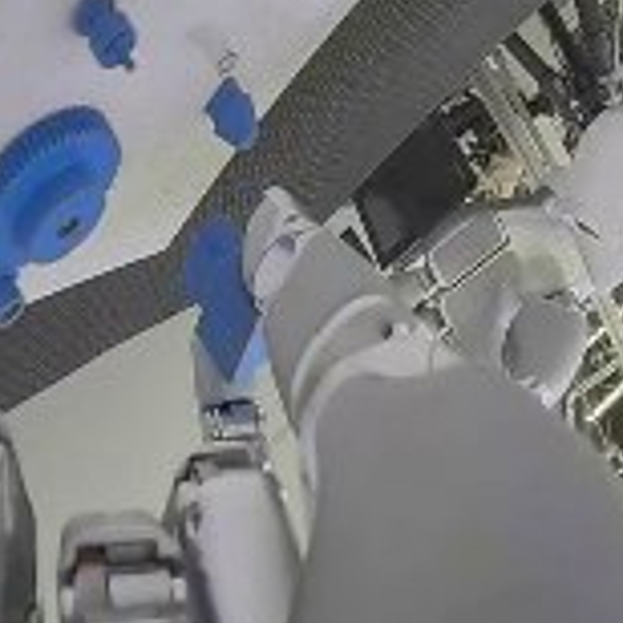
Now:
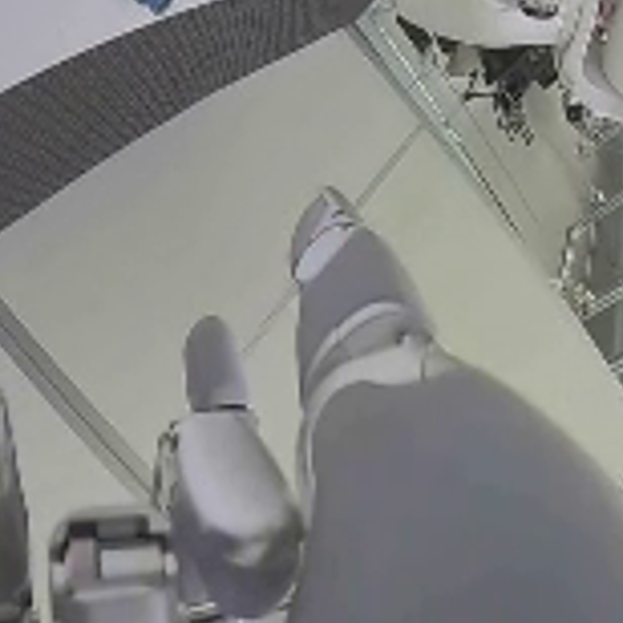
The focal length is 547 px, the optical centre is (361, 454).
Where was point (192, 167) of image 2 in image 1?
[106, 379]
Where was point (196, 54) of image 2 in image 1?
[83, 321]
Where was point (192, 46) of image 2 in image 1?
[77, 315]
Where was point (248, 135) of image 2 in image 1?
[169, 349]
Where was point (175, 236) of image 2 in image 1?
[84, 453]
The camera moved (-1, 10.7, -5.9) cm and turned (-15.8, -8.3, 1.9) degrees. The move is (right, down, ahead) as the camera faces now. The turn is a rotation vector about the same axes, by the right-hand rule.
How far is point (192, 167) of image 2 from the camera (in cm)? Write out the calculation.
Match in image 1: (106, 379)
Lens distortion: too large to triangulate
Depth ≈ 114.1 cm
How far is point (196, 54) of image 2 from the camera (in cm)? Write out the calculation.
Match in image 1: (83, 321)
Lens distortion: too large to triangulate
Depth ≈ 41.3 cm
